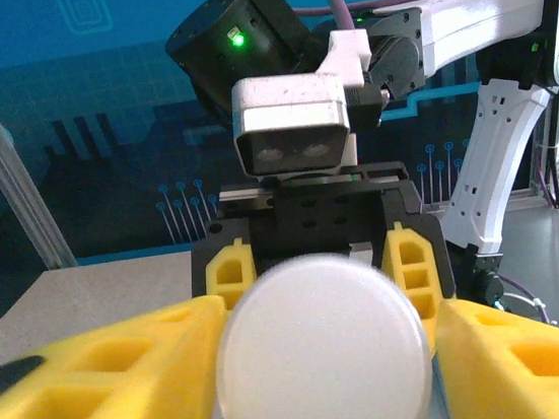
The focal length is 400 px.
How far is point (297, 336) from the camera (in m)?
0.070
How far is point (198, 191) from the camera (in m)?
0.798
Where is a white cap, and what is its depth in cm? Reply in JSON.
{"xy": [322, 339], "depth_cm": 7.0}
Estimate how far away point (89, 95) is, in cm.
70.5
